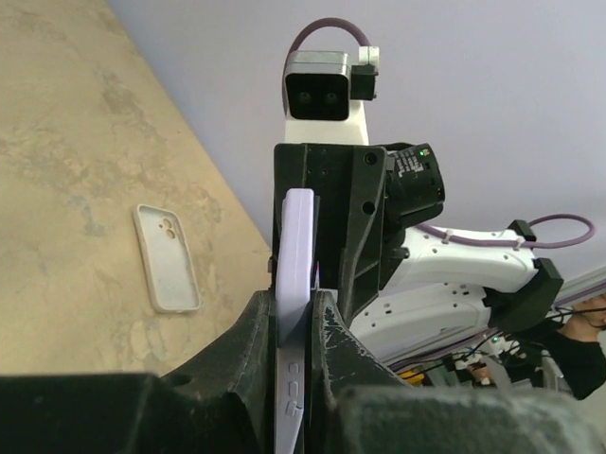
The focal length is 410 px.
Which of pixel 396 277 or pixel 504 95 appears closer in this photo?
pixel 396 277

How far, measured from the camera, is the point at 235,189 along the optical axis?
2.751ft

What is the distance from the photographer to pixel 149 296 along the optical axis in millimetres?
500

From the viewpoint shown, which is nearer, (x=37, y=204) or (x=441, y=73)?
(x=37, y=204)

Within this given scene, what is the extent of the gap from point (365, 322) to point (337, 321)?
0.445m

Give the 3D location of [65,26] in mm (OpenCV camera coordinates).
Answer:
(-347, -294, 607)

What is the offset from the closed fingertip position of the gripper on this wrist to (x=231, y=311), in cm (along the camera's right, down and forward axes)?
(-10.6, 10.3, 47.6)

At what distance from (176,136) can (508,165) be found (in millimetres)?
588

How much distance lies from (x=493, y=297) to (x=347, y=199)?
1.109 ft

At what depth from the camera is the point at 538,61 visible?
63.9 centimetres

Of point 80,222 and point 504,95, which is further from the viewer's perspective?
point 504,95

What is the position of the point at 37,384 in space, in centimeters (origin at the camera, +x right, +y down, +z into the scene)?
(-2.2, 1.3, 3.4)

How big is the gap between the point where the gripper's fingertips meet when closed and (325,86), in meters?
0.165

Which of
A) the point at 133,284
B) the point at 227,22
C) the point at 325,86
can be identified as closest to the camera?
the point at 325,86

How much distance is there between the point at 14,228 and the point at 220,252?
0.312 meters

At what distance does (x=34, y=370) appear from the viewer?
35.1 centimetres

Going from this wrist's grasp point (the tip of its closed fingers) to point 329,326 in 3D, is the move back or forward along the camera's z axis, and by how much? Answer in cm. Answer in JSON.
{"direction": "back", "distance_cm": 4.4}

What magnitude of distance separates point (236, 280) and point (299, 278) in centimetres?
56.0

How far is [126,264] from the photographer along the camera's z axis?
0.493 meters

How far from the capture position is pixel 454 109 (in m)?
0.694

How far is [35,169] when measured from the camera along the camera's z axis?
44.9 cm

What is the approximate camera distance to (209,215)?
2.287 feet

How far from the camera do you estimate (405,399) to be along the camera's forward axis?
3.2cm

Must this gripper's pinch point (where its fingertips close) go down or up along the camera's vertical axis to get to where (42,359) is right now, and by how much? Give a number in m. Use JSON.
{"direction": "down", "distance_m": 0.090}

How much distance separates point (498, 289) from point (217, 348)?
0.473 m

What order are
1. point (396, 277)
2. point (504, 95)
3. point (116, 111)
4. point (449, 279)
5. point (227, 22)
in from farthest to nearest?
point (227, 22) > point (504, 95) > point (116, 111) > point (449, 279) > point (396, 277)

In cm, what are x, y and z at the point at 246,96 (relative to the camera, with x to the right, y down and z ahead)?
(-10.5, -24.6, 77.0)
